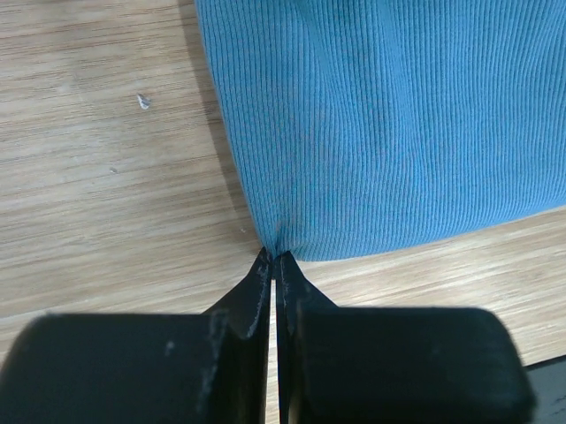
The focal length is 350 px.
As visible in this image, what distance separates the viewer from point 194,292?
154mm

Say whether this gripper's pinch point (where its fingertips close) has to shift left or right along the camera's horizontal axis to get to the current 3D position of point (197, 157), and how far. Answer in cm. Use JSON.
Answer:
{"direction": "left", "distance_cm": 2.8}

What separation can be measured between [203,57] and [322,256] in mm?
89

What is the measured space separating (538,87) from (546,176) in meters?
0.039

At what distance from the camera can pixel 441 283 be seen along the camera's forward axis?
18.5 cm

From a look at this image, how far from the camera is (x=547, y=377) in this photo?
0.813 feet

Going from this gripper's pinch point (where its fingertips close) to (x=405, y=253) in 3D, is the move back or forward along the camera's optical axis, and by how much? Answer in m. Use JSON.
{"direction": "forward", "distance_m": 0.020}

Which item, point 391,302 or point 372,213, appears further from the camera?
point 391,302

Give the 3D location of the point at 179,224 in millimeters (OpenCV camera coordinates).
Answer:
(-41, 4, 137)

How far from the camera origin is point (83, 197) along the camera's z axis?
12.5cm

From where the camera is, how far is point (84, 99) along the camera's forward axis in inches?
4.35

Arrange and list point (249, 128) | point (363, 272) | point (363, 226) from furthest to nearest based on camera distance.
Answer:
1. point (363, 272)
2. point (363, 226)
3. point (249, 128)

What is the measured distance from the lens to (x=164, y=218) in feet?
0.442

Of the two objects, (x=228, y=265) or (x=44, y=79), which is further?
(x=228, y=265)

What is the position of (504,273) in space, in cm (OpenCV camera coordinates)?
(12.3, 3.3, 19.2)

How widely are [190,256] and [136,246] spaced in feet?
0.071

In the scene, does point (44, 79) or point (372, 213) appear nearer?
point (44, 79)

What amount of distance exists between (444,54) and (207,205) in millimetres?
105

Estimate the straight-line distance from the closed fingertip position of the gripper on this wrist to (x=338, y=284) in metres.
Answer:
0.040

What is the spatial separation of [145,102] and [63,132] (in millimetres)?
29

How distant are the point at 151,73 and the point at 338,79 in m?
0.062

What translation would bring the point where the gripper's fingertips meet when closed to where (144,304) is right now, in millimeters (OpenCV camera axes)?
(-58, 21, 2)

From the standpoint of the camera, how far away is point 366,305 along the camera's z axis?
18.0cm

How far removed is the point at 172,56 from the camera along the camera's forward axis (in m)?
0.110

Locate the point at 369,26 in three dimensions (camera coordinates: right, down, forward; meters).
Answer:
(0.028, -0.062, 0.114)

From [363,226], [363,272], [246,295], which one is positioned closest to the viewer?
[246,295]

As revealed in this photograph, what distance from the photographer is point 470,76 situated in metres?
0.131
